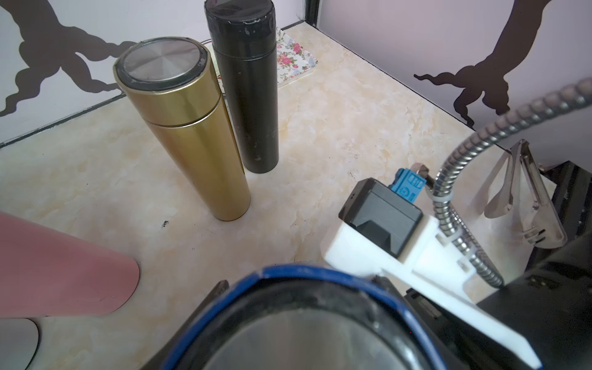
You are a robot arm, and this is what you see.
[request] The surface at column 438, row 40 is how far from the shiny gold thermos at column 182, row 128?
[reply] My estimate is 59.1 cm.
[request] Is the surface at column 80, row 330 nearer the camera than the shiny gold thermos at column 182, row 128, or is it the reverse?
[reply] The shiny gold thermos at column 182, row 128 is closer to the camera.
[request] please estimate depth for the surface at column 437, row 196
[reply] 10.5 cm from the camera.
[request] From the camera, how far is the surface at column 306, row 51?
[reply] Close to 52.9 cm.
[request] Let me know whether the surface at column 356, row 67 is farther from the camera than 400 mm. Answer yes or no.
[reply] yes
